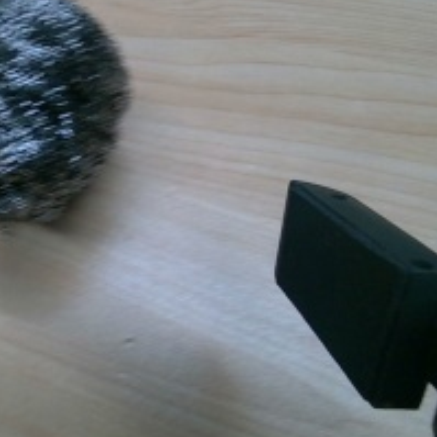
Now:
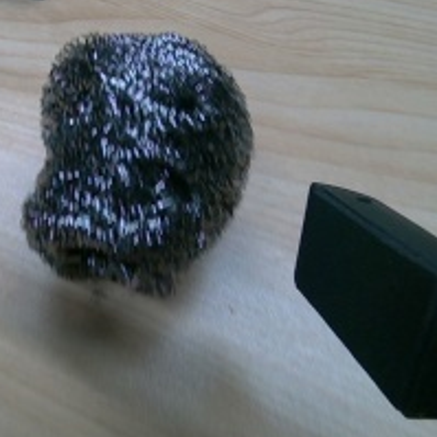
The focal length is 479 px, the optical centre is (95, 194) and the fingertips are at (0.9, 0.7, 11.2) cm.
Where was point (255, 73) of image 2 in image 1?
[155, 39]
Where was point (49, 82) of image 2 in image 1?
out of view
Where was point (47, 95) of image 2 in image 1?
out of view
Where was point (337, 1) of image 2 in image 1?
out of view
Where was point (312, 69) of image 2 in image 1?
[206, 32]
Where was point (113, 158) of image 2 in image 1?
out of view
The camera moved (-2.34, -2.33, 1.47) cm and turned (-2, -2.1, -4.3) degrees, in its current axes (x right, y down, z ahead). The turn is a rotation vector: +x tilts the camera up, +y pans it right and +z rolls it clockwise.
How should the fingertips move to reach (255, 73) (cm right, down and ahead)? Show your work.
Same point in image 1: (155, 39)
Lens distortion: small
Without the rotation = (155, 39) rotated by (2, 2.1, 4.3) degrees = (186, 25)
Parallax in x = 186 - 255 = -69 px
Pixels from centre = 186 - 95 = 91 px
Depth = (focal length * move right - pixels from centre * move ahead) / parallax = (479 * (-2.34) - 91 * 1.47) / (-69) = (-1120.86 - 133.77) / (-69) = -1254.63 / (-69) = 18.2 cm
Right of the camera = (x - centre x) * depth / focal length = (255 - 95) * 18.2 / 479 = 6.1 cm
Down from the camera = (y - centre y) * depth / focal length = (73 - 194) * 18.2 / 479 = -4.6 cm
Offset = (right, down, depth) - fingertips = (6.1, -4.6, 18.2) - (0.9, 0.7, 11.2) = (5.2, -5.3, 7.0) cm
Between the fingers? no
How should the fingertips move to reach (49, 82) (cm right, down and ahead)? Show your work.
Same point in image 1: out of view, so can't triangulate
Depth by eye ≈ 11.9 cm
Right of the camera = (x - centre x) * depth / focal length = (49 - 95) * 11.9 / 479 = -1.1 cm
Down from the camera = (y - centre y) * depth / focal length = (82 - 194) * 11.9 / 479 = -2.8 cm
Offset = (right, down, depth) - fingertips = (-1.1, -2.8, 11.9) - (0.9, 0.7, 11.2) = (-2.0, -3.5, 0.7) cm
Between the fingers? no
